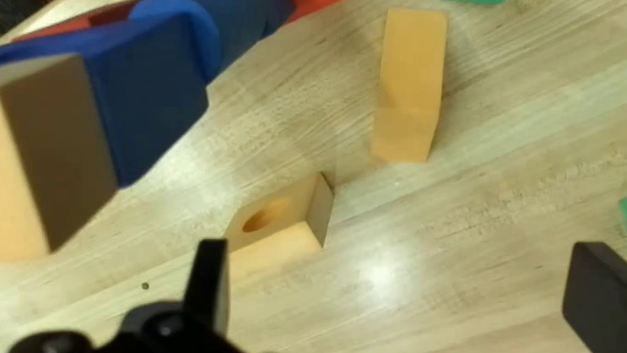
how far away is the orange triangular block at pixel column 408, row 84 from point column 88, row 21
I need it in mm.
Around 204 millimetres.
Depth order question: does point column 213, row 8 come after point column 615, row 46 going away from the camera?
no
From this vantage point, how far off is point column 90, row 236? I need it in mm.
Maybe 498 millimetres.
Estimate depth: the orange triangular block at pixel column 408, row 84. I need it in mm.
About 374 millimetres.
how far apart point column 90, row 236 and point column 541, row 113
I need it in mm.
Roughly 353 millimetres.
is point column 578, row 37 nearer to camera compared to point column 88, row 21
no
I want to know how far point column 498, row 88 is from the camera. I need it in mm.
Around 408 millimetres.
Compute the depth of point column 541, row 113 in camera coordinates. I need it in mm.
Roughly 411 millimetres.
